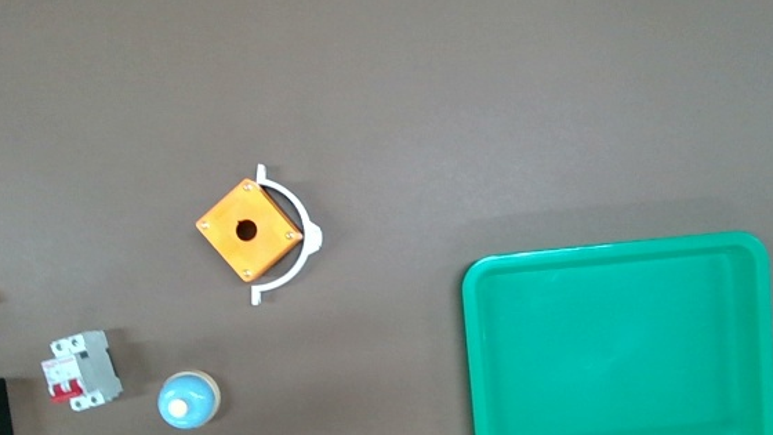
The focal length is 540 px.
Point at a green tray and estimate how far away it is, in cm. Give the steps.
Position in the image: (620, 356)
Endpoints: (469, 375), (772, 348)
Size in pixels = sqrt((772 - 469)^2 + (375 - 348)^2) = 304 px
Real size ≈ 32.8 cm
Depth = focal length * real size / size in pixels = 540 * 32.8 / 304 = 58.3 cm
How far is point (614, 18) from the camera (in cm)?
57.4
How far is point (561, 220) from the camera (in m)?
0.59
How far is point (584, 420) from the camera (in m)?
0.61
